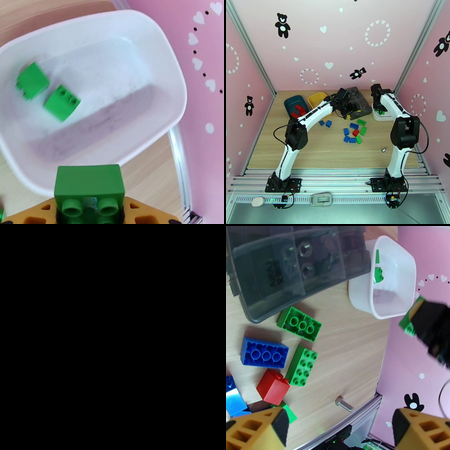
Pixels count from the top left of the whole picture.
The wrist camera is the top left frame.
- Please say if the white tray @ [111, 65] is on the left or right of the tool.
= right
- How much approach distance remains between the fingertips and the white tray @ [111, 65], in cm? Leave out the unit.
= 19.4
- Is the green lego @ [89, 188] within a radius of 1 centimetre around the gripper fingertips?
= No
